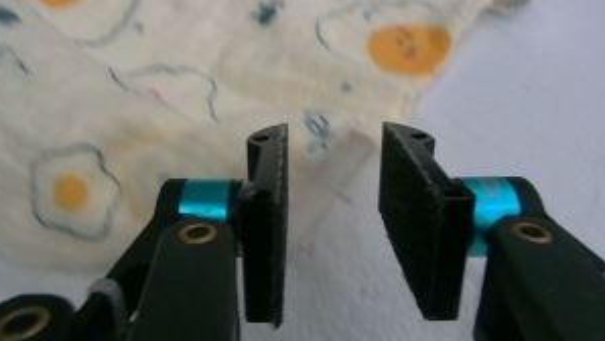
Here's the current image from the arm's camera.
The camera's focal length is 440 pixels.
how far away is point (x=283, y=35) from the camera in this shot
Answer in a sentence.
Point (x=283, y=35) is at a depth of 20.0 cm.
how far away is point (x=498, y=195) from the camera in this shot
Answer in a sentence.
Point (x=498, y=195) is at a depth of 8.0 cm.
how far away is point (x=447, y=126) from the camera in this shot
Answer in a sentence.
Point (x=447, y=126) is at a depth of 17.6 cm.
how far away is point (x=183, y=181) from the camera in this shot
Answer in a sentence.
Point (x=183, y=181) is at a depth of 8.2 cm.
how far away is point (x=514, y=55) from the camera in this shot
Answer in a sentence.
Point (x=514, y=55) is at a depth of 19.8 cm.
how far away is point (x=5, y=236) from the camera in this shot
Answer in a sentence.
Point (x=5, y=236) is at a depth of 12.8 cm.
